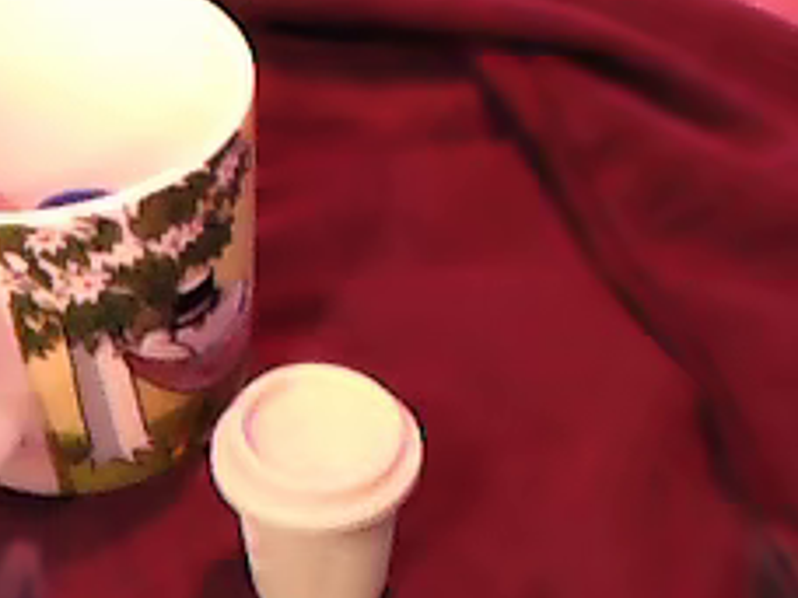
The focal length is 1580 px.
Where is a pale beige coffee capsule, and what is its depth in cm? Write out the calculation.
Location: (320, 452)
Opposite edges: (211, 467), (392, 522)
Apparent size = √((392 - 211)² + (522 - 467)²) = 189 px
Physical size ≈ 3.3 cm
Distance = focal length · physical size / apparent size = 1580 · 3.3 / 189 = 27.6 cm
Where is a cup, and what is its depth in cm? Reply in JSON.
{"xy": [29, 134], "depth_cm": 34.2}
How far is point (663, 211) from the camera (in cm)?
37.0
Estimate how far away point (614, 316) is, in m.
0.352
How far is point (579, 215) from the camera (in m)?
0.377
